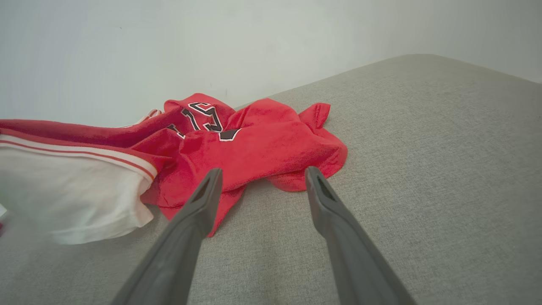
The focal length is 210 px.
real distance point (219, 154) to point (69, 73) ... 0.66m.
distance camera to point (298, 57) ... 0.59m.
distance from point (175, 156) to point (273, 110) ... 0.14m.
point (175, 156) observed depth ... 0.27m.
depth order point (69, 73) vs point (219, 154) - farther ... Point (69, 73).
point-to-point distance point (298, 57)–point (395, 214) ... 0.55m.
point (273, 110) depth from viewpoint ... 0.27m.
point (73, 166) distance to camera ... 0.20m.
